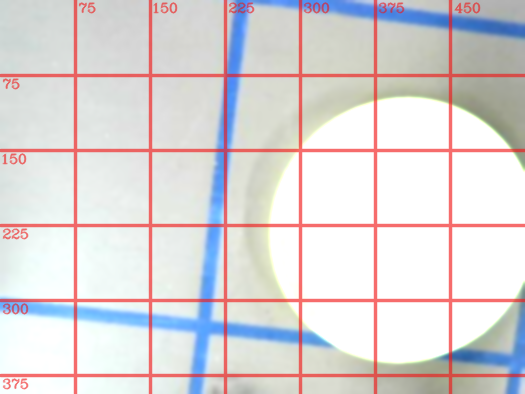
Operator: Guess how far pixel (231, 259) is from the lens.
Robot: I'd estimate 42.7 centimeters.
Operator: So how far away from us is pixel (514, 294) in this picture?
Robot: The camera is 42.5 centimeters from pixel (514, 294).
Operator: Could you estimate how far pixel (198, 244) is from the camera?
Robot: Its depth is about 42.5 centimeters.
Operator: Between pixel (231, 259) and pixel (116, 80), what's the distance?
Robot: Roughly 15.2 centimeters.
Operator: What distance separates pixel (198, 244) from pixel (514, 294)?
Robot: Straight line: 23.0 centimeters.
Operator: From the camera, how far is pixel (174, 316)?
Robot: That's 42.7 centimeters.
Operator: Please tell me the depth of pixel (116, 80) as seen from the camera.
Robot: Close to 41.6 centimeters.
